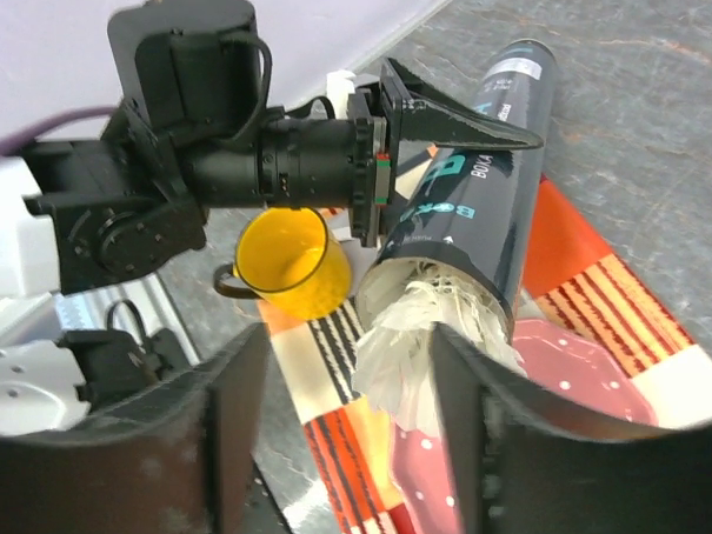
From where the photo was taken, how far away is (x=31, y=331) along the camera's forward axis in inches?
21.90

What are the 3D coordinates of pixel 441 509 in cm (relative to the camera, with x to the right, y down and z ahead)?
(6.6, 18.6, 34.8)

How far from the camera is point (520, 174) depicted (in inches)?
9.90

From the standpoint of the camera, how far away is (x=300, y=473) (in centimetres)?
39.8

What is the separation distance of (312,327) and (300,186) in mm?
205

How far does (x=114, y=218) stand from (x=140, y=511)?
20.5 cm

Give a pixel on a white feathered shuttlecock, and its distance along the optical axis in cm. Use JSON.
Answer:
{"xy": [403, 340], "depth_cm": 20.3}

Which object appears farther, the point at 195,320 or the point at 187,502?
the point at 195,320

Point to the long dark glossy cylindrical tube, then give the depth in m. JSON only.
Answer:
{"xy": [481, 187], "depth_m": 0.226}

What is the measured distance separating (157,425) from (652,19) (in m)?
0.623

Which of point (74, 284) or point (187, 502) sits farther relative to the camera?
point (74, 284)

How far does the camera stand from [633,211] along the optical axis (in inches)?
16.30

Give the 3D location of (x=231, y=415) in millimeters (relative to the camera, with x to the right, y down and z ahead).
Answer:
(-28, 33, 102)

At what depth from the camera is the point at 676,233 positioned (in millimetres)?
396

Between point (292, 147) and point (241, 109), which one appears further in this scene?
point (292, 147)

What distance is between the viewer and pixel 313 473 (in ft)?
1.292

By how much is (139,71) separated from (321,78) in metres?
0.466

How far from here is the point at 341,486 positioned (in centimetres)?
37.5

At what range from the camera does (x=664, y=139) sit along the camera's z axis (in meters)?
0.435
